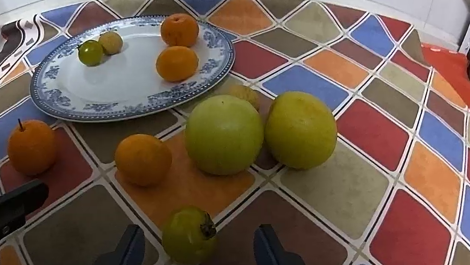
Prompt: If the orange at (142,157) rolls and bumps the large green fruit at (224,130), does the large green fruit at (224,130) get pushed right or left as the camera sees it?
Response: right

Prompt: Drawing a vertical divider line midway between the large green fruit at (224,130) and the orange at (142,157), which side of it is the large green fruit at (224,130) on, right or left?
Response: right

